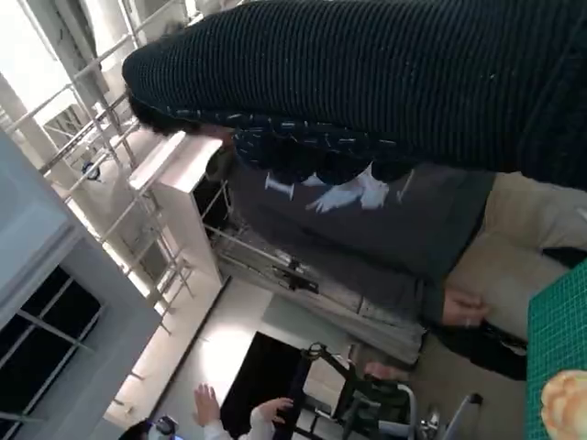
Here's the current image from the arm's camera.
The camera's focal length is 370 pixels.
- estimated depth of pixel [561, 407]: 341 millimetres.
